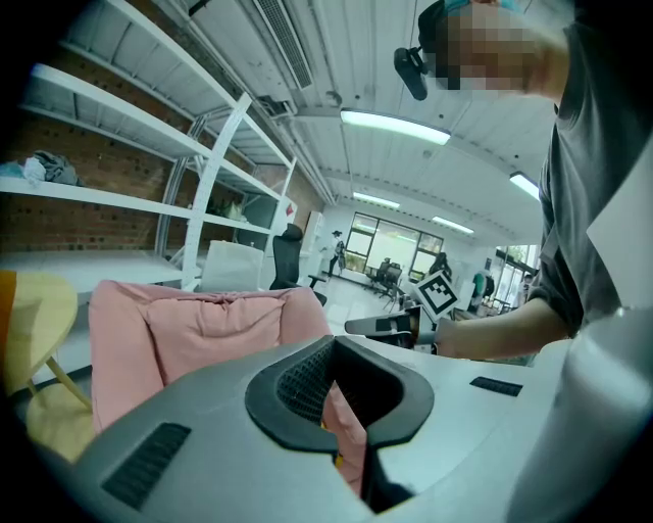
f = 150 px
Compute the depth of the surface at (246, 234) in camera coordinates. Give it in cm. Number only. 192.8
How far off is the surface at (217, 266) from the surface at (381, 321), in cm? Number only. 131.8
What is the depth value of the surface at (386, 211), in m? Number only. 4.819
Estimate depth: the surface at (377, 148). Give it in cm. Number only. 232.0
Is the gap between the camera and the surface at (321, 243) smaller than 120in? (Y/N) N
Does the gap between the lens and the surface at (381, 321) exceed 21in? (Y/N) N
